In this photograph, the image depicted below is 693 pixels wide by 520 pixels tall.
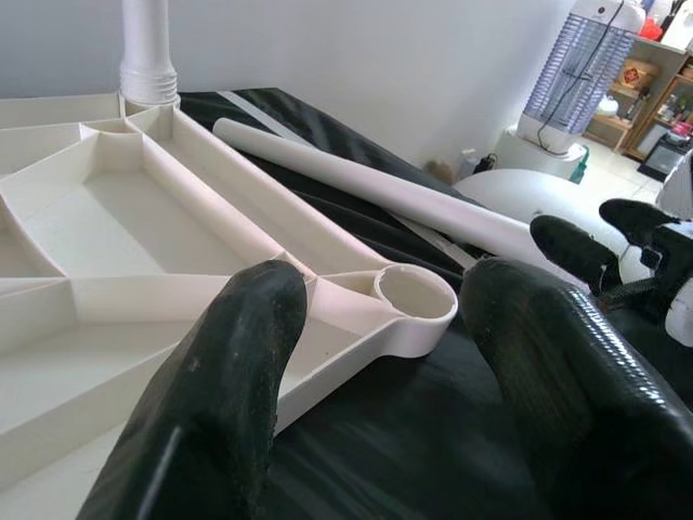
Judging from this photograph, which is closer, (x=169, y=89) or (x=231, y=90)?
(x=169, y=89)

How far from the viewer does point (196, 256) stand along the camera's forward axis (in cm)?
26.5

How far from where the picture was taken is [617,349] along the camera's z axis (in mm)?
61

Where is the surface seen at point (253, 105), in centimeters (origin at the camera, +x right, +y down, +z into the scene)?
(-11.5, -18.0, 51.6)

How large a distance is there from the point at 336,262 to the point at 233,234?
0.07 meters

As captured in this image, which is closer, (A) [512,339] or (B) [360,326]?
(A) [512,339]

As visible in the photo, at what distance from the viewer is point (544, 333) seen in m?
0.07

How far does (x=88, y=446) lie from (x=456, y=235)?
0.29m

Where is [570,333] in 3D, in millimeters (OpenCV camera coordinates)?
(32, 11, 65)

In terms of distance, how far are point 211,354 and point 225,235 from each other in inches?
8.95

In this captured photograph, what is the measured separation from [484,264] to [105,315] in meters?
0.19

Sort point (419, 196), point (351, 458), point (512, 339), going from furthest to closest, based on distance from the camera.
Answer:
point (419, 196) → point (351, 458) → point (512, 339)

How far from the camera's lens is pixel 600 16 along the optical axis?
1014mm

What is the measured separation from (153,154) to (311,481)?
24.7 cm

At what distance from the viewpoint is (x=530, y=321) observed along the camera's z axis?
71mm

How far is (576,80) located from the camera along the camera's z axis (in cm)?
108.7

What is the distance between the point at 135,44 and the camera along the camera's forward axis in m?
0.31

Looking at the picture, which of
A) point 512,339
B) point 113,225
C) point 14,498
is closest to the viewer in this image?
point 512,339

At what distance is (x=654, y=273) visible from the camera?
0.23 meters

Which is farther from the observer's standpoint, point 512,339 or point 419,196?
point 419,196

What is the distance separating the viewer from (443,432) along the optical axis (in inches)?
8.69

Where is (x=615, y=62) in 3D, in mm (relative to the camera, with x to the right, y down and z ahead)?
(633, -467, 1043)

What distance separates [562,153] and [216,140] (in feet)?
3.61
